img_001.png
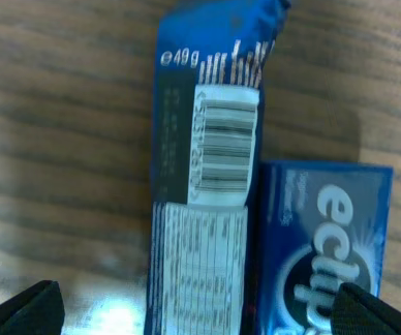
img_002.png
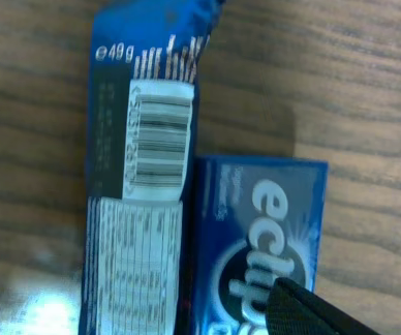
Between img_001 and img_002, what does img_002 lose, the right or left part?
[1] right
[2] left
2
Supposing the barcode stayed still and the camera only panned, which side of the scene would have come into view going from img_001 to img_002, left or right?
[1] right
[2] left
1
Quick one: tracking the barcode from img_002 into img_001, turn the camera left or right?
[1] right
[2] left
1
